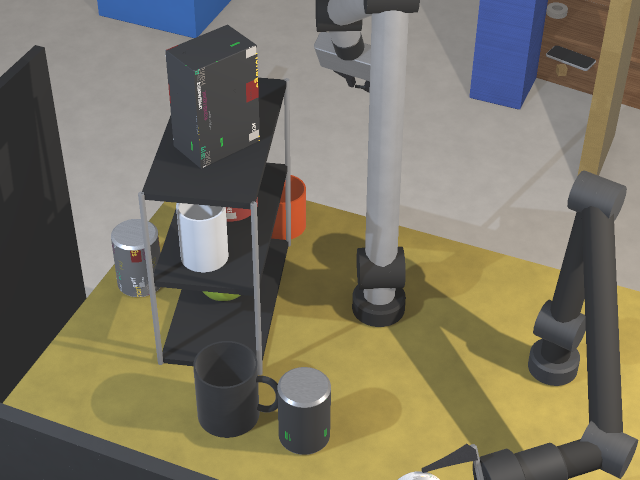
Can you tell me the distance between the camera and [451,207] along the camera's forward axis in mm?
3203

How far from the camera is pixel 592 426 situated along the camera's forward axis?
159.3 centimetres

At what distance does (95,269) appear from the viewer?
3.02 meters

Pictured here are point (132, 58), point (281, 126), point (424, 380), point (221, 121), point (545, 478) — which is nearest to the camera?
point (545, 478)

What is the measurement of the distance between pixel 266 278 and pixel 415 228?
1.20 meters

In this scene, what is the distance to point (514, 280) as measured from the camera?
200.7 centimetres

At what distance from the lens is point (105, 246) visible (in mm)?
3078

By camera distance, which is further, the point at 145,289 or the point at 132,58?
the point at 132,58

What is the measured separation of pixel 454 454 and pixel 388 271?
1.278 ft

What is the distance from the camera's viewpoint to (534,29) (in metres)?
3.39

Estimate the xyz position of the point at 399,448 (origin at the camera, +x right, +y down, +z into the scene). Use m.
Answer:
(0.113, 0.297, 1.745)

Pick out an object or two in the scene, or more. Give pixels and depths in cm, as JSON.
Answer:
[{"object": "mug", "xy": [230, 402], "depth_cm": 170.7}]

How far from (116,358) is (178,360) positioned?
9.8 cm

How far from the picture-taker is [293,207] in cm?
203.5

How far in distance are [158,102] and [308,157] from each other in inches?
19.92

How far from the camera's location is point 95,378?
1.84 m

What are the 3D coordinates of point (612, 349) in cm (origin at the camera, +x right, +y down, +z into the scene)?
(38.6, 14.5, 161.4)

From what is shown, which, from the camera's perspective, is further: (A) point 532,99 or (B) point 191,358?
(A) point 532,99
